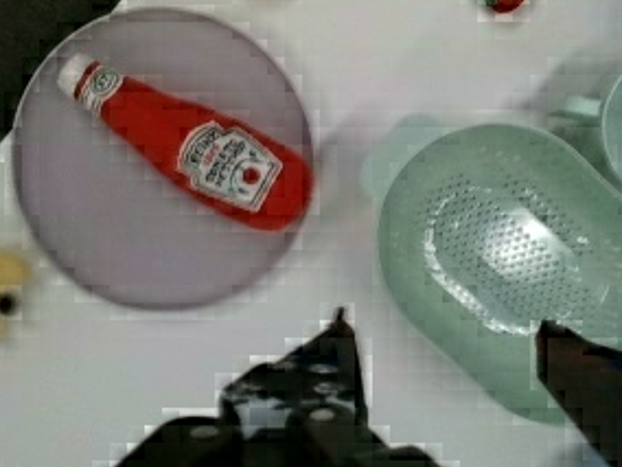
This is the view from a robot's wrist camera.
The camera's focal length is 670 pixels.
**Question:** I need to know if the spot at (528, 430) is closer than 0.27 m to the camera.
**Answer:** No.

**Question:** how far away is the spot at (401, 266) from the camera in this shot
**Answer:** 0.556 m.

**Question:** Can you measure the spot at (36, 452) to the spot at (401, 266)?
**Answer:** 0.342 m.

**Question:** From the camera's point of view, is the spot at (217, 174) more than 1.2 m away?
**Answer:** No.

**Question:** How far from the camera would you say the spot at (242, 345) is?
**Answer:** 0.583 m.

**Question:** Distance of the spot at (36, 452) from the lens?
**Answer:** 0.572 m.

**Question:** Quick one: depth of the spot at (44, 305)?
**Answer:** 0.574 m.

